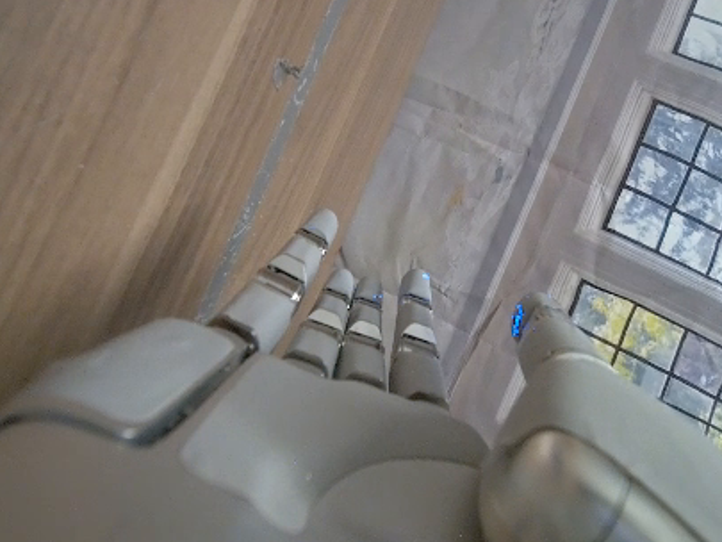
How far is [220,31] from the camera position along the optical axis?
18.5 centimetres

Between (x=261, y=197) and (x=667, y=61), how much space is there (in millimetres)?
547

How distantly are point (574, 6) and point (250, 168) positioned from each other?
0.523 metres

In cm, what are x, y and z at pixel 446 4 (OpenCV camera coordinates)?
(11.9, -33.6, 55.3)

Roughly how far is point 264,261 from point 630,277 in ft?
1.405

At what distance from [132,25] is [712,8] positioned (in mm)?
680

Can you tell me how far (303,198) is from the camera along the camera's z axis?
34.2 centimetres

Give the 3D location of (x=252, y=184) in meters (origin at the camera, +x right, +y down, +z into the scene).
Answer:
(-0.067, -0.050, 0.258)

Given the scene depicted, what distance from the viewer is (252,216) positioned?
10.74 inches

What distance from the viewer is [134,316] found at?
199 millimetres

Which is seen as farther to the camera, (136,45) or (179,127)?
(179,127)

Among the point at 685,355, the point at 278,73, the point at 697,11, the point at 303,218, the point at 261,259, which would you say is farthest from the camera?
the point at 697,11

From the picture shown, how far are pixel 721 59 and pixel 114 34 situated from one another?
0.662 metres

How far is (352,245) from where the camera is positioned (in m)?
0.522

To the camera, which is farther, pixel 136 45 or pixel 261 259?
pixel 261 259

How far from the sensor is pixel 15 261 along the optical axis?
13.6cm

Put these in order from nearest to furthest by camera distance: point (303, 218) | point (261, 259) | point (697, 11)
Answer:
point (261, 259) < point (303, 218) < point (697, 11)

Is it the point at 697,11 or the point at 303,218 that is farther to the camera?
the point at 697,11

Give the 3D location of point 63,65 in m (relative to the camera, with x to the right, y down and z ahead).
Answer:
(-0.088, -0.057, 0.129)

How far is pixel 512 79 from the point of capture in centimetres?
52.1

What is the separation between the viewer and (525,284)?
477 millimetres

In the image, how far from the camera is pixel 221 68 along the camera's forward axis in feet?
0.639

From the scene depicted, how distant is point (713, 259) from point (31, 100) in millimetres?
622
